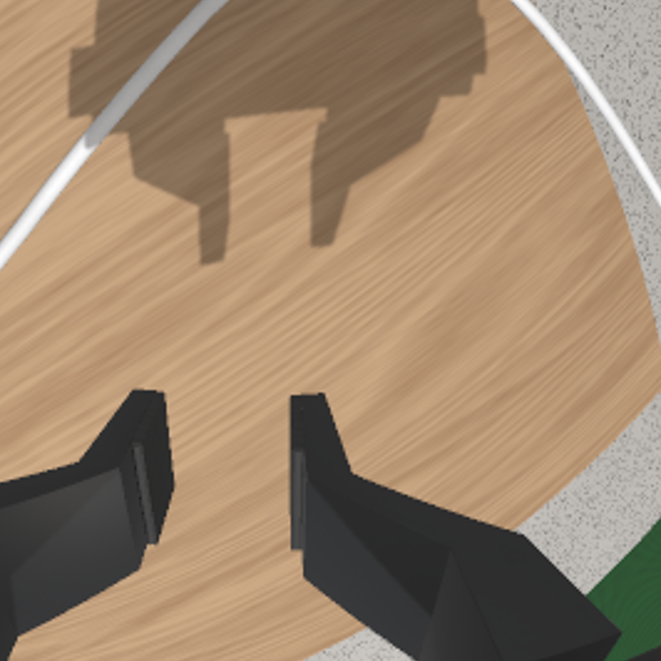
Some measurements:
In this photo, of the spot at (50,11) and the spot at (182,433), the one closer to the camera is the spot at (50,11).
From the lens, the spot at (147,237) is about 13.6 cm away.
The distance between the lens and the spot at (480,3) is 14.0 cm.
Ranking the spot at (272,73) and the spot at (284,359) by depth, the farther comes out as the spot at (284,359).
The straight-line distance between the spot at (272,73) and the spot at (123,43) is 4.4 cm.
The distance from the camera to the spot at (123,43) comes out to 11.6 cm.
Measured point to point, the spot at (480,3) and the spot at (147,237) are 13.2 cm apart.
